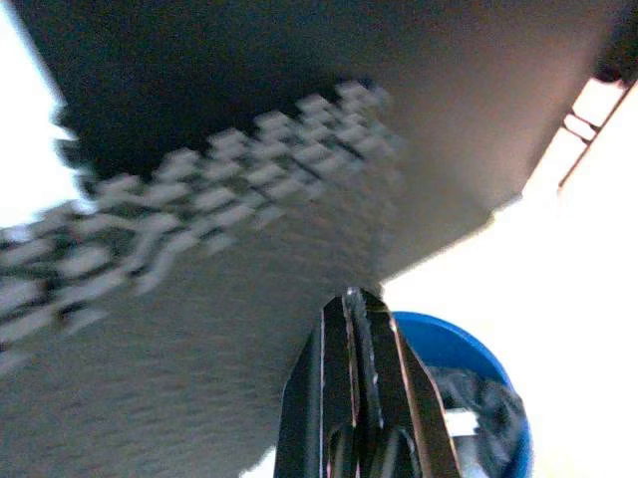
Is pixel x=287, y=119 located more distant from the camera compared to pixel x=596, y=72? Yes or no? no
If you measured from the camera, would pixel x=482, y=227 or pixel x=559, y=349 be closer? pixel x=559, y=349
Let me know how far beyond pixel x=312, y=169 pixel x=461, y=380 sits along the viewing direction. No need to be exact. Don't use digits. nine inches
Can you tell how far pixel x=245, y=142 is from the camera? No need to be exact. Don't use digits. sixteen inches
Pixel x=482, y=227 and pixel x=245, y=142: distance? No need to be exact. Don't use digits. thirty-five inches
From pixel x=461, y=380, how far is pixel x=596, y=72? No need to be exact. Don't use digits. thirty inches
